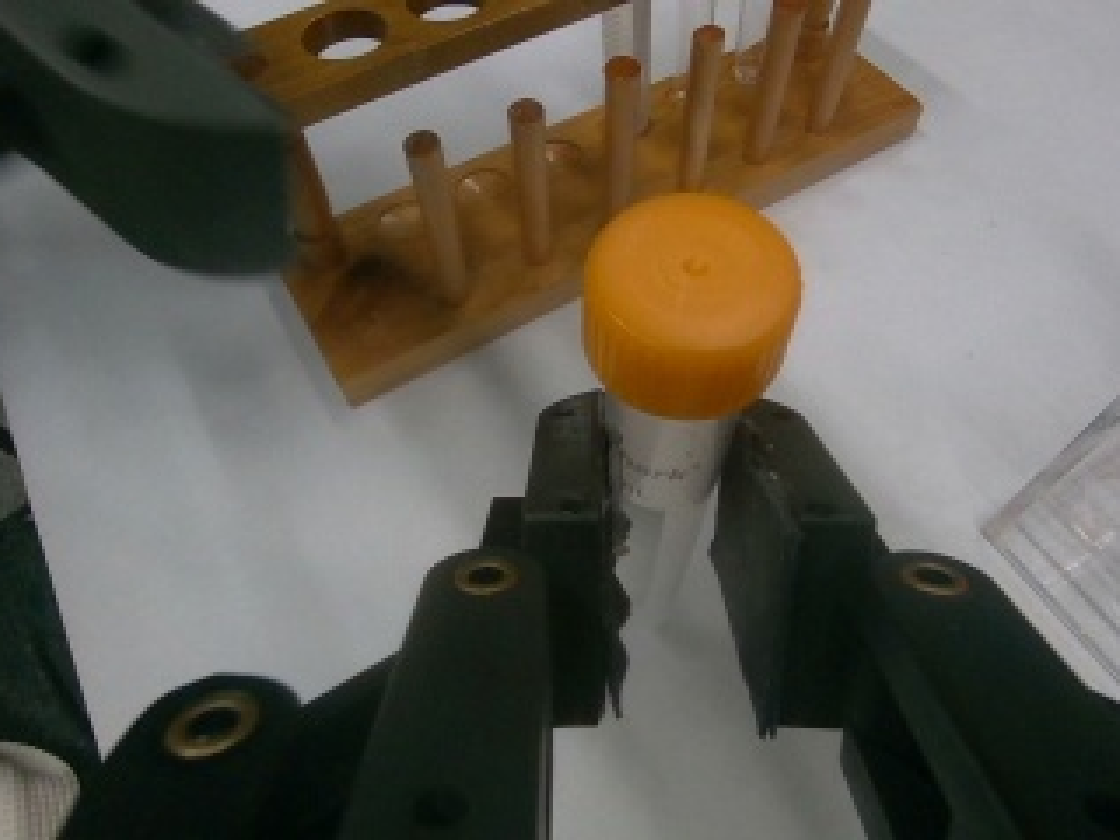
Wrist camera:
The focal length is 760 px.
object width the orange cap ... 1.6 cm
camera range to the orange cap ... 5.7 cm
